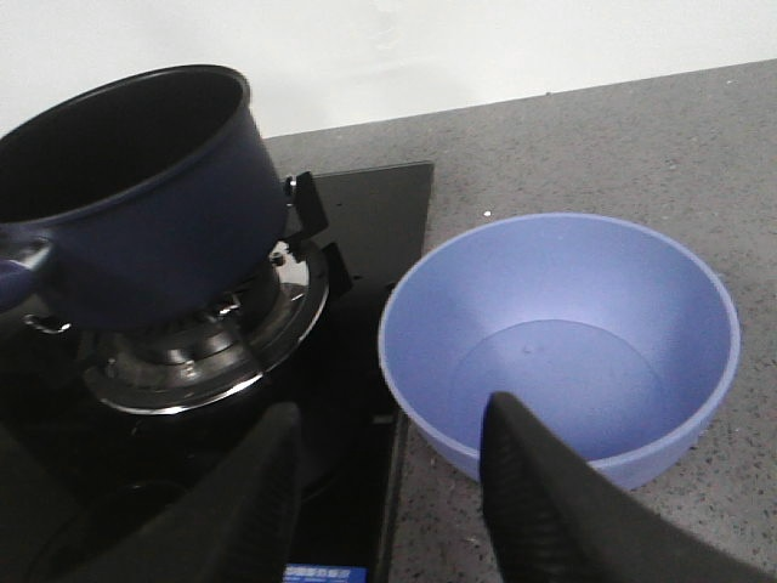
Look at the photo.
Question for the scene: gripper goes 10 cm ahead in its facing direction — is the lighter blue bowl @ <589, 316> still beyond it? Yep.
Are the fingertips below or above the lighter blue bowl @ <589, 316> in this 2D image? Below.
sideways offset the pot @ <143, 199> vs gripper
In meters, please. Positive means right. -0.117
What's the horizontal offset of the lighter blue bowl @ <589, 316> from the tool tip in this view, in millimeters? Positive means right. 111
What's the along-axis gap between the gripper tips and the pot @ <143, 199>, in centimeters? 18.3
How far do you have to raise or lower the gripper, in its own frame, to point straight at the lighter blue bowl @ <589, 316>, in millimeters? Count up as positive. -64
